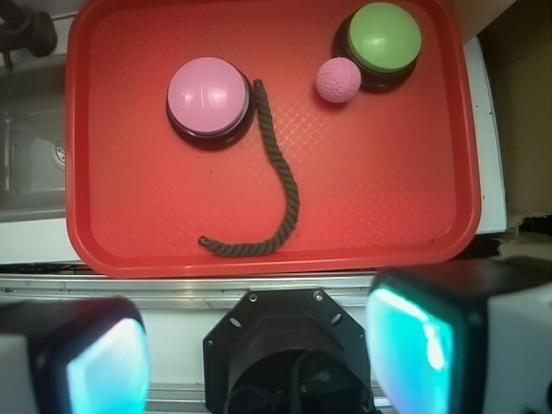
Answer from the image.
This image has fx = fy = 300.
Input: Is the camera more than 600 millimetres away from point (500, 175)? Write 1 for yes and 0 for no.
Output: 0
Input: Where along the depth axis is the green button @ (385, 37), counting from the camera?
Output: Around 278 millimetres.
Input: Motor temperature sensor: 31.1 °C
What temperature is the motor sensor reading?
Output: The motor temperature sensor reads 31.1 °C.
Input: How distant is the green button @ (385, 37) from point (449, 29)?
Output: Around 95 millimetres.
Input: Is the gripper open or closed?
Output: It is open.
Input: Give me the depth of the pink ball @ (337, 79).
Output: Around 278 millimetres.
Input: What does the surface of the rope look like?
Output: The rope has a twisted pattern of strands spiralling along its length.
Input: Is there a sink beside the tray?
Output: Yes, there is.
